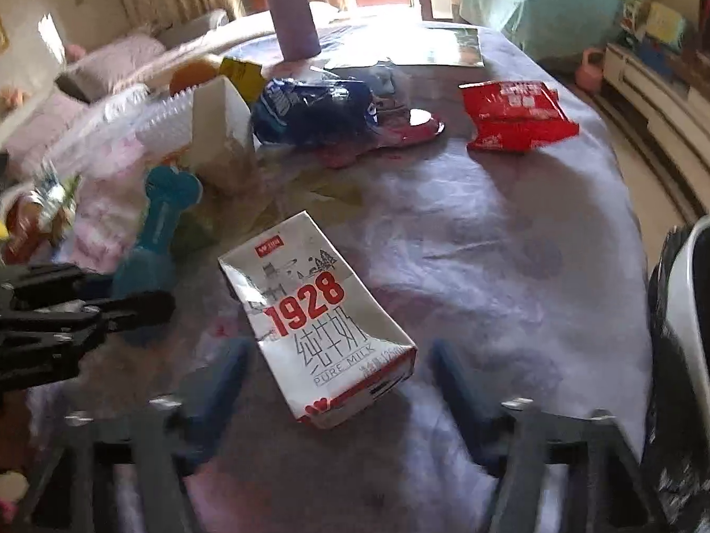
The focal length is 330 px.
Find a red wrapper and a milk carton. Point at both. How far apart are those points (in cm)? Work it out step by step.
Red wrapper: pixel (518, 113), depth ≈ 16.3 cm
Milk carton: pixel (318, 316), depth ≈ 11.0 cm
Gap across the image ≈ 15.8 cm
Depth gap = 16.3 - 11.0 = 5.3 cm
Total distance = sqrt(gap across the image^2 + depth gap^2) = sqrt(15.8^2 + 5.3^2) = 16.7 cm
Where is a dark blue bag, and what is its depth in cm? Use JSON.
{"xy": [318, 110], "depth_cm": 19.2}
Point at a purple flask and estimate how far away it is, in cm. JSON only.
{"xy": [286, 0], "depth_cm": 34.8}
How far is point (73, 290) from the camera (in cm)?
12.4
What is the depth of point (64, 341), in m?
0.101
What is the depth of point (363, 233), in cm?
16.7
